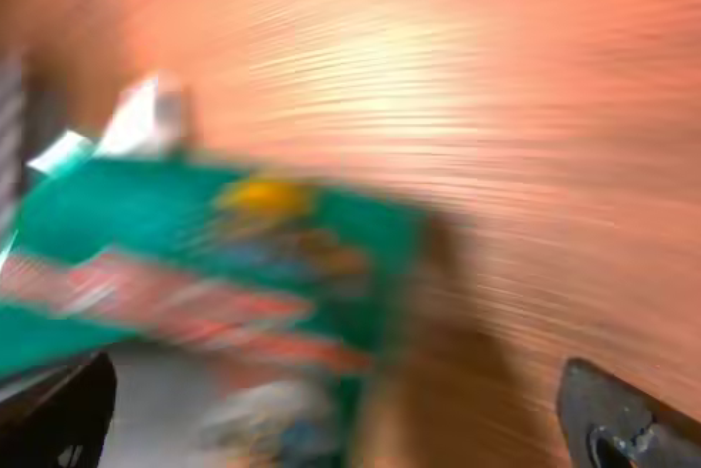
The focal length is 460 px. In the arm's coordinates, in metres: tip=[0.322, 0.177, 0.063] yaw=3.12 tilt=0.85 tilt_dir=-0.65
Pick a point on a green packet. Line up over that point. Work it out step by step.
Green packet: pixel (203, 256)
Where the gripper would land: (495, 322)
Gap right in the image ~ -0.063 m
Gap up in the image ~ 0.022 m
Image right, in the arm's axes = (cos(yaw), sin(yaw)) = (cos(3.12), sin(3.12)) = (-1.000, 0.022)
Image up, in the arm's axes = (-sin(yaw), cos(yaw)) = (-0.022, -1.000)
Move = gap right * image right + gap up * image up = -0.063 * (-1.000, 0.022) + 0.022 * (-0.022, -1.000) = (0.063, -0.023) m
New position = tip + move = (0.322, 0.177) + (0.063, -0.023) = (0.385, 0.154) m
Length of the move = sqrt(0.063**2 + (-0.023)**2) = 0.067 m
Lined up already (within 0.02 m)? 0.067 >= 0.02, so no
